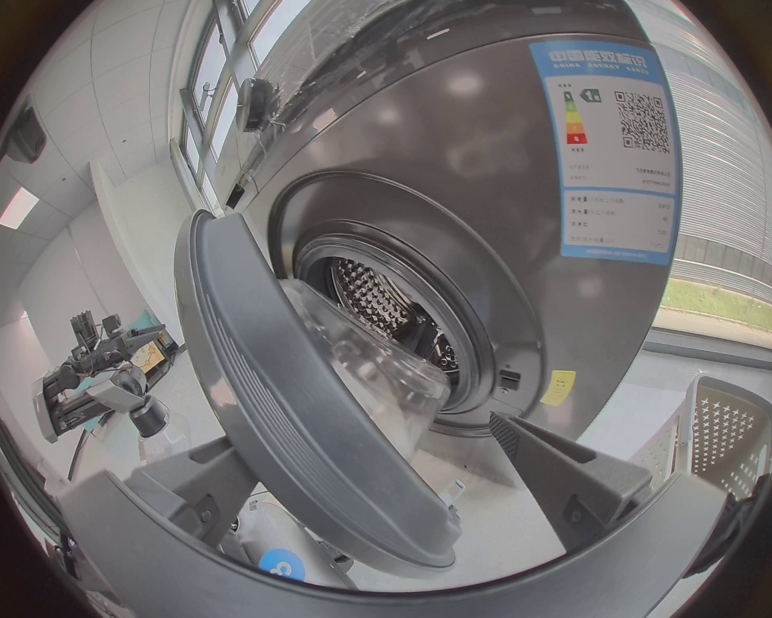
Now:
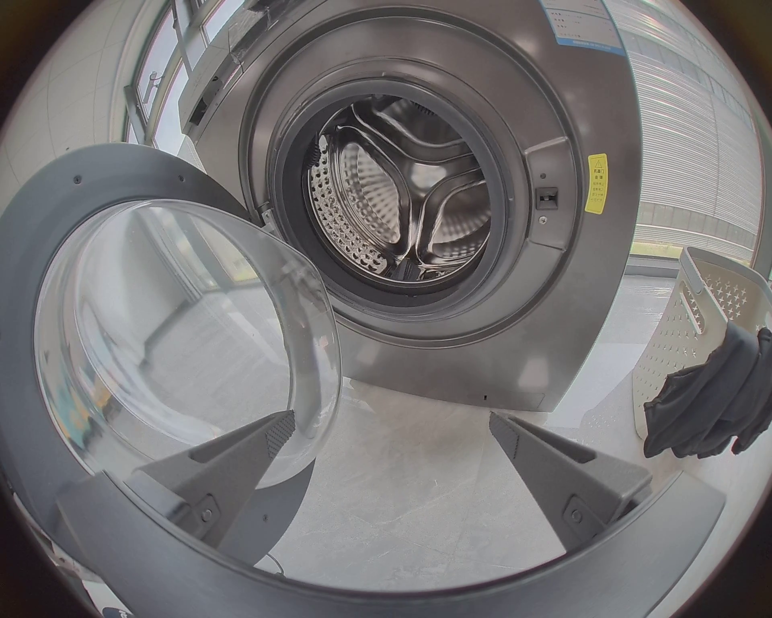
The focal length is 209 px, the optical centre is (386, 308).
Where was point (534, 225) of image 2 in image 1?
[496, 390]
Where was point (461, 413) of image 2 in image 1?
[447, 469]
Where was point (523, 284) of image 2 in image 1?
[488, 416]
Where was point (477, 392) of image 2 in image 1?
[460, 459]
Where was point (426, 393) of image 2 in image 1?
[421, 444]
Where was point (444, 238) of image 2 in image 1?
hidden
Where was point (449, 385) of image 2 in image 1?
[437, 447]
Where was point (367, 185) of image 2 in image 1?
hidden
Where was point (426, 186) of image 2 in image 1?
hidden
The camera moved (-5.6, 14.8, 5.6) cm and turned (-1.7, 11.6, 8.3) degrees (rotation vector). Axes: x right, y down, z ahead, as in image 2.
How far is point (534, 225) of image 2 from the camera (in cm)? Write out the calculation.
Same point in image 1: (496, 390)
Lens distortion: too large to triangulate
Estimated depth ≈ 17.1 cm
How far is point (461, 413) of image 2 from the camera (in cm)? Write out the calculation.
Same point in image 1: (447, 469)
Lens distortion: too large to triangulate
Estimated depth ≈ 46.3 cm
